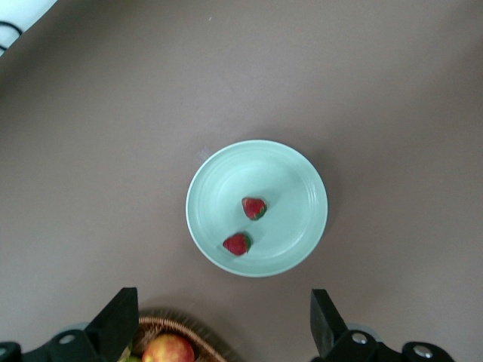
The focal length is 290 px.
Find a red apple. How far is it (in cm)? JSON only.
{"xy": [168, 350], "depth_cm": 41.7}
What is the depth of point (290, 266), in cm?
42.0
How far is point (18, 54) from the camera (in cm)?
40.0
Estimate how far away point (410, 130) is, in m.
0.408
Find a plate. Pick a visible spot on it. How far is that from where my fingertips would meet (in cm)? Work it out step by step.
Where the fingertips would meet: pixel (225, 294), depth ≈ 16.4 cm
Plate: pixel (294, 182), depth ≈ 41.6 cm
Ahead = object depth - fingertip depth = 41.6 - 16.4 = 25.2 cm
Right of the fingertips ≈ 8.2 cm
Down from the fingertips ≈ -6.5 cm
Total distance = sqrt(ahead^2 + right^2 + down^2) = sqrt(25.2^2 + 8.2^2 + (-6.5)^2) = 27.3 cm
